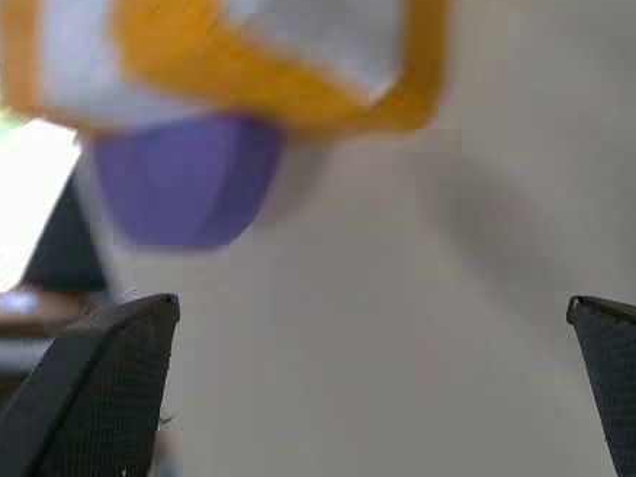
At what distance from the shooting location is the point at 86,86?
0.224 meters

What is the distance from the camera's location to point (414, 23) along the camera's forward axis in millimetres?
202

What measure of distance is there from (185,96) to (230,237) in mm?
64

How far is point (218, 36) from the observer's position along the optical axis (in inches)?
6.59

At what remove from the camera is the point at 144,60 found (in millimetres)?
192

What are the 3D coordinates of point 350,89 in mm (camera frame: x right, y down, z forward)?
(11, -51, 199)

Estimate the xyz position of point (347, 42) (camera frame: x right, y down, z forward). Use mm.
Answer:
(9, -60, 178)

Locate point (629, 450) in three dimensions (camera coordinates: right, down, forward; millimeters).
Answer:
(45, 31, 81)

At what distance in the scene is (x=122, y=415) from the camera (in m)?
0.074

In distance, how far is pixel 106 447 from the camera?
2.69 inches

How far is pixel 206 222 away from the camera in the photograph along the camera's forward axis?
242mm

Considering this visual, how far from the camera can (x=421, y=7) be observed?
8.07 inches

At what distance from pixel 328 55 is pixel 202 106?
2.70 inches

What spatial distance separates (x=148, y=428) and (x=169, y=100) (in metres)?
0.164

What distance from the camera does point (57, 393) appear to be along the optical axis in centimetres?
6.3

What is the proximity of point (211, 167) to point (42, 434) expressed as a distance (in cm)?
18.8

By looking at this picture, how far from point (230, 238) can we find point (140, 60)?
0.085 m
